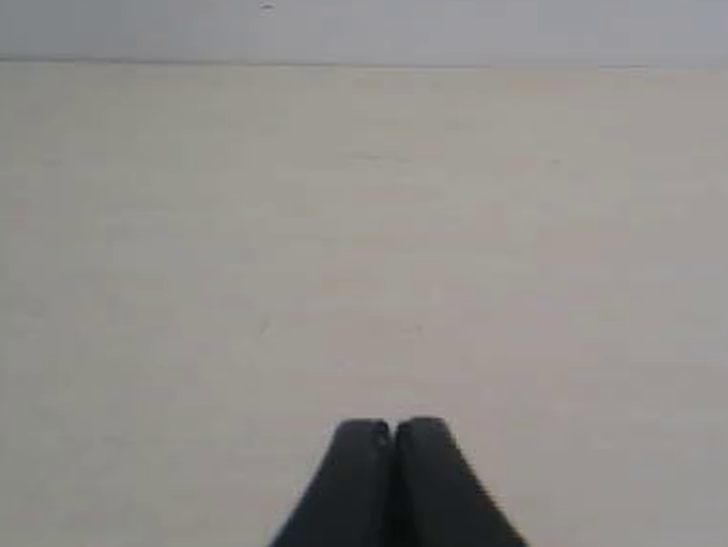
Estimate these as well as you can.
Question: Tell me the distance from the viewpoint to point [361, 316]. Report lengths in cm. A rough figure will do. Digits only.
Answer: 42

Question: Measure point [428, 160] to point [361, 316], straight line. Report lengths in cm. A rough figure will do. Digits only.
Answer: 15

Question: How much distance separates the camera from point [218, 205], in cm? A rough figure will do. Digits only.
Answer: 50

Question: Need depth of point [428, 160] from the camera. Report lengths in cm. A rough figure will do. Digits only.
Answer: 54

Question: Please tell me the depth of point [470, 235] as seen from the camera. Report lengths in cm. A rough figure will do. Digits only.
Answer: 48

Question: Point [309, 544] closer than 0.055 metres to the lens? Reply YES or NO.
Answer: NO

